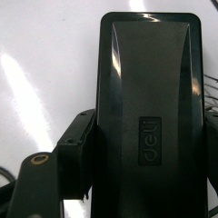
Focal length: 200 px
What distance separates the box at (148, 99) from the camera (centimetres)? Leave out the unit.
7.7
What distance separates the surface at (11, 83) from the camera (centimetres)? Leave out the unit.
12.7
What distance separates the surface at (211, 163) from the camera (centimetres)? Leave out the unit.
6.9
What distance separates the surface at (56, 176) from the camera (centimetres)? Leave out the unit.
5.3
